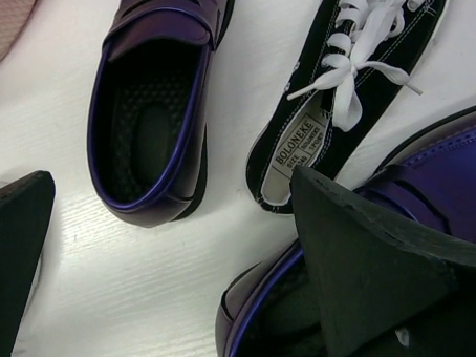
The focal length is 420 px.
Prompt: In a swap of the dark purple loafer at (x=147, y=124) and the black-white sneaker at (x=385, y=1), is the dark purple loafer's trip across the image toward the left or right?
Response: right

Prompt: Picture a shutter sliding up over the image from the bottom. Which gets covered first: the black-white sneaker or the dark purple loafer?
Response: the dark purple loafer

Prompt: In a mirror-image copy of the picture, is the dark purple loafer farther right than the black-white sneaker?
Response: yes

